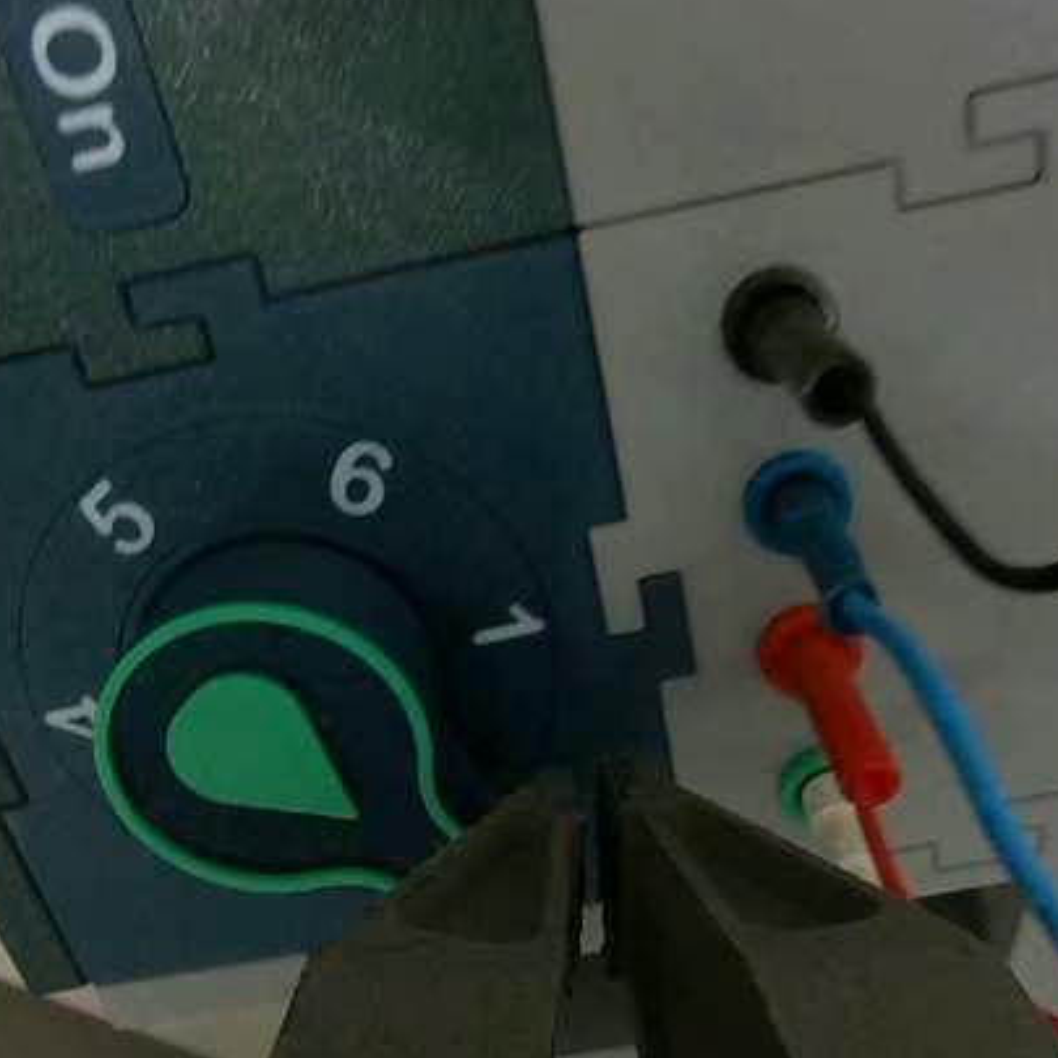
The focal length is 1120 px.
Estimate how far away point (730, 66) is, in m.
0.123
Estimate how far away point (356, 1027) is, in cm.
7.3
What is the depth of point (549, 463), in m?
0.143
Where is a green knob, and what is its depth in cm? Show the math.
Position in the image: (259, 751)
Edges: (168, 732), (324, 750)
Span in pixels = √((324 − 168)² + (750 − 732)²) = 157 px
Real span ≈ 1.9 cm
Depth = focal length × real span / span in pixels = 1120 × 1.9 / 157 = 13.6 cm
